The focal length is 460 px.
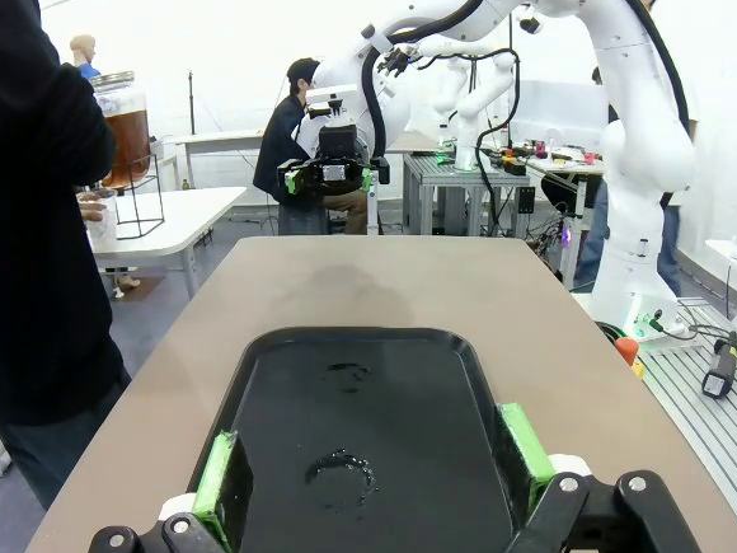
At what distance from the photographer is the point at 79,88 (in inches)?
15.84

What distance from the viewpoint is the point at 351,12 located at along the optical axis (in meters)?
3.424

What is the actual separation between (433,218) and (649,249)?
6.722ft

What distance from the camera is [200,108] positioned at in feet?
12.424

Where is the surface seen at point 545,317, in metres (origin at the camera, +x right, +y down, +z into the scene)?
(0.251, 0.055, 0.614)

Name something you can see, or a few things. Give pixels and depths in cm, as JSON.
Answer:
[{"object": "black tray", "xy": [456, 395], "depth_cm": 45.4}, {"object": "jar", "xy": [126, 129], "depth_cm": 85.1}]

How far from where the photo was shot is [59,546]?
258 millimetres

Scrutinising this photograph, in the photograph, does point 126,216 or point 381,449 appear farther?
point 126,216

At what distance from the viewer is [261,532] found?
0.300m

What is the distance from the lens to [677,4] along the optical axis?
97.91 inches

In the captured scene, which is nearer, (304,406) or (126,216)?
(304,406)

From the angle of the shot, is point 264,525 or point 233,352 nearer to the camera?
point 264,525

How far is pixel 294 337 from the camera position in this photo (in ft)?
1.801

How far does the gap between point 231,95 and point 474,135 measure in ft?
7.797

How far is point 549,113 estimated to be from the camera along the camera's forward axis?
7.828ft

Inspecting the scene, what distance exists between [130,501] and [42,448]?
0.969 feet

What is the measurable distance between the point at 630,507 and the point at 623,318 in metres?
0.803

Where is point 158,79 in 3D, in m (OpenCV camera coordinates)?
(-1.914, -1.834, 3.652)
